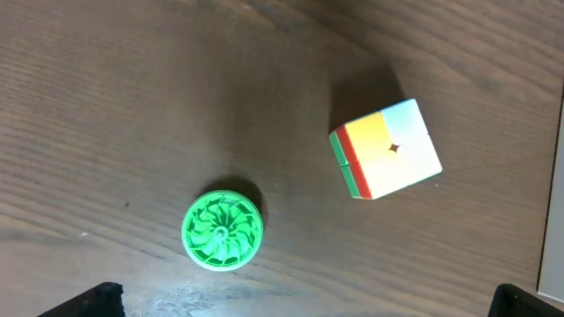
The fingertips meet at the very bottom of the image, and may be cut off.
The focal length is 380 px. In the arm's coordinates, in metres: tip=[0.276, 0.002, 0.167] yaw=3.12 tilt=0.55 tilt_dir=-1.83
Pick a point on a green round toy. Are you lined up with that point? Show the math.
Green round toy: at (221, 228)
Where the gripper would land: (263, 236)
Offset right in the picture ≈ -0.028 m
Offset up in the picture ≈ 0.007 m
Picture right, in the arm's axes = (cos(yaw), sin(yaw)) = (cos(3.12), sin(3.12)) = (-1.000, 0.022)
Picture up, in the arm's axes = (-sin(yaw), cos(yaw)) = (-0.022, -1.000)
Move = offset right * picture right + offset up * picture up = -0.028 * (-1.000, 0.022) + 0.007 * (-0.022, -1.000) = (0.028, -0.008) m
Goal = tip + move = (0.276, 0.002) + (0.028, -0.008) = (0.304, -0.006) m
Distance to move = sqrt(0.028^2 + (-0.008)^2) = 0.029 m
Lined up (within 0.02 m)? 0.029 >= 0.02, so no
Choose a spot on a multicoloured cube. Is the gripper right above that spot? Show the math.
Multicoloured cube: at (383, 147)
Where the gripper would land: (263, 236)
Offset right in the picture ≈ 0.069 m
Offset up in the picture ≈ 0.057 m
Picture right, in the arm's axes = (cos(yaw), sin(yaw)) = (cos(3.12), sin(3.12)) = (-1.000, 0.022)
Picture up, in the arm's axes = (-sin(yaw), cos(yaw)) = (-0.022, -1.000)
Move = offset right * picture right + offset up * picture up = 0.069 * (-1.000, 0.022) + 0.057 * (-0.022, -1.000) = (-0.070, -0.055) m
Goal = tip + move = (0.276, 0.002) + (-0.070, -0.055) = (0.206, -0.053) m
Distance to move = sqrt((-0.070)^2 + (-0.055)^2) = 0.089 m
Lined up (within 0.02 m)? 0.089 >= 0.02, so no
